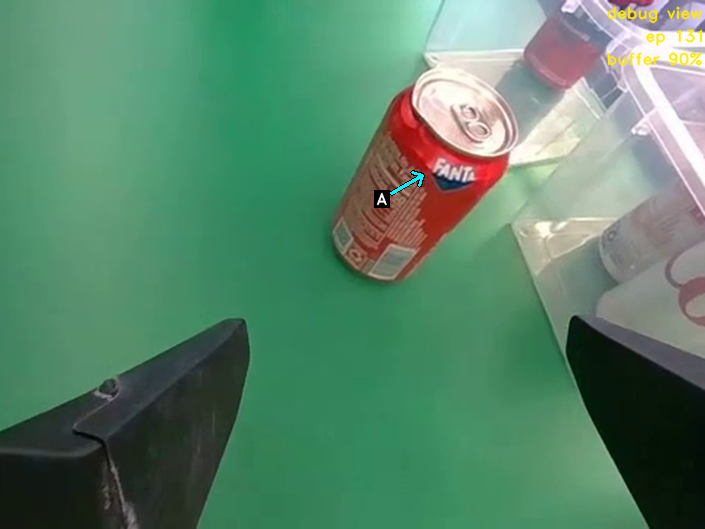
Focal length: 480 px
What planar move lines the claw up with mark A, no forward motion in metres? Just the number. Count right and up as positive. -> 0.011, 0.017
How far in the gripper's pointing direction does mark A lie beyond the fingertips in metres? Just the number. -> 0.126
